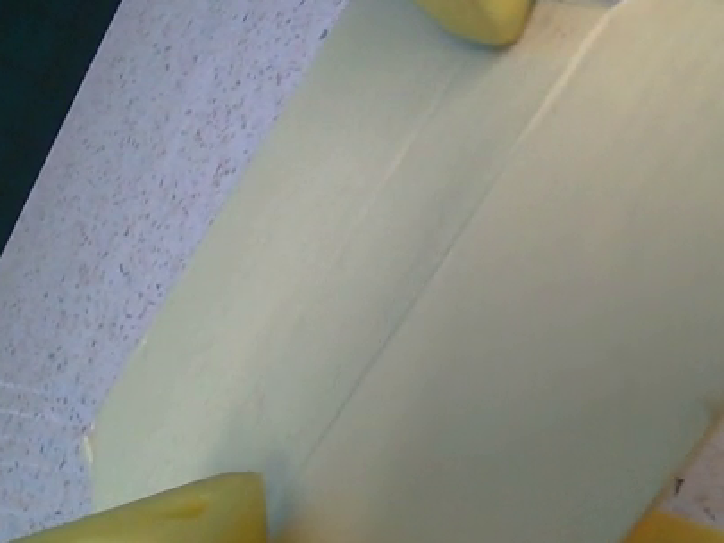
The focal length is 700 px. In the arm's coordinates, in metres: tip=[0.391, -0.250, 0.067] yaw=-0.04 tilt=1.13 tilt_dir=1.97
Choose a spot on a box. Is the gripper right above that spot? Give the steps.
Box: at (524, 329)
Going straight down, the gripper lands at: (390, 511)
Error right in the picture ≈ 0.027 m
Error up in the picture ≈ 0.017 m
Picture right, in the arm's axes = (cos(yaw), sin(yaw)) = (cos(-0.04), sin(-0.04)) = (0.999, -0.040)
Picture up, in the arm's axes = (-sin(yaw), cos(yaw)) = (0.040, 0.999)
Move = error right · picture right + error up · picture up = 0.027 · (0.999, -0.040) + 0.017 · (0.040, 0.999) = (0.028, 0.016) m
New position = tip + move = (0.391, -0.250) + (0.028, 0.016) = (0.419, -0.234) m
Length of the move = √(0.028² + 0.016²) = 0.032 m
Lined up (within 0.02 m)? 0.032 ≥ 0.02, so no
